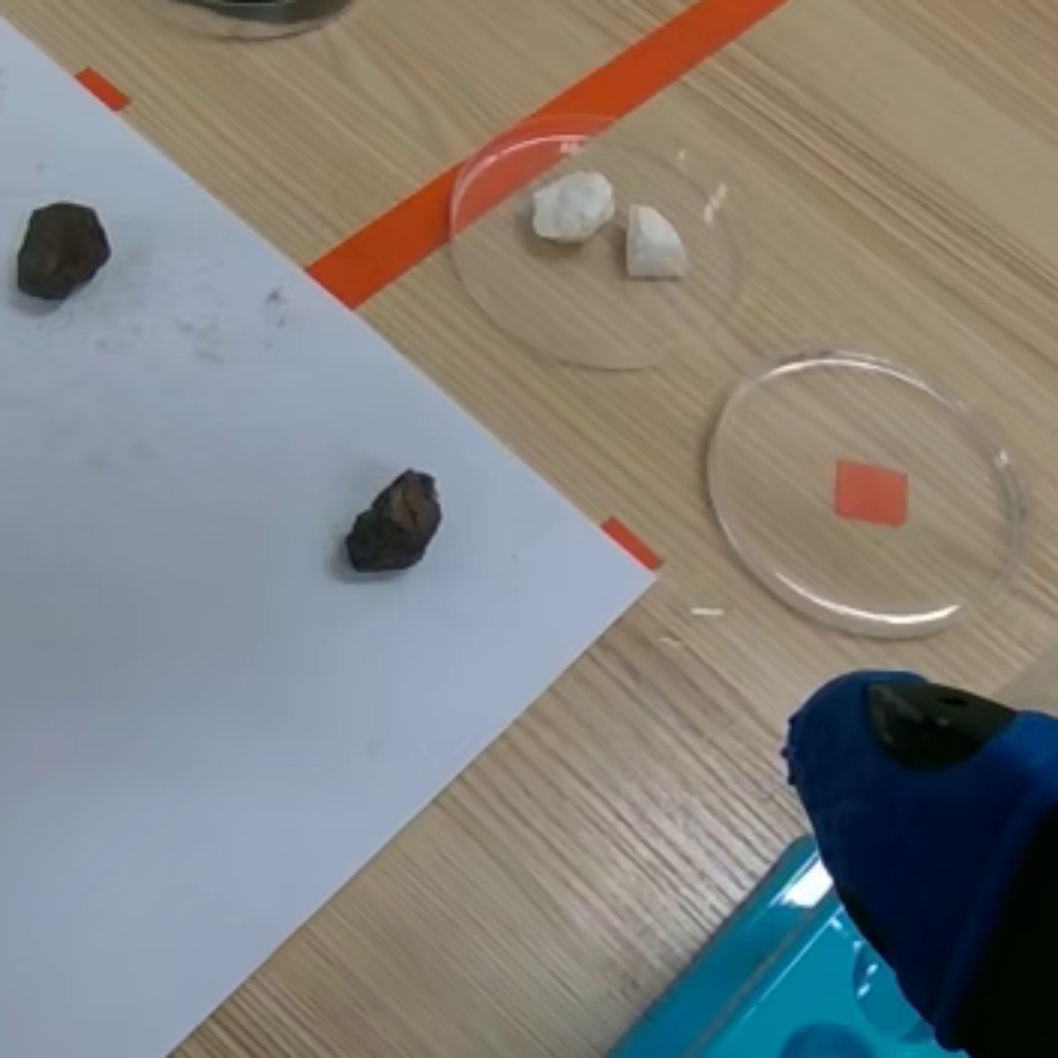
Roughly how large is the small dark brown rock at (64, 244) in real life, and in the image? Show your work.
True span ≈ 2.6 cm
Endpoints: (64, 202), (64, 298)
Span in the image = 298 − 202 = 96 px
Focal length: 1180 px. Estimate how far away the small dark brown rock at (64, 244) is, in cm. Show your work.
Depth = focal length × true span / span in the image = 1180 × 2.6 / 96 = 32.0 cm
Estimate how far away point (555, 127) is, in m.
0.38
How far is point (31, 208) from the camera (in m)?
0.34
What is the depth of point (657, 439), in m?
0.33
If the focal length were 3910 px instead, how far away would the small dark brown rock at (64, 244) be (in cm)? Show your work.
Depth = focal length × true span / span in the image = 3910 × 2.6 / 96 = 105.9 cm
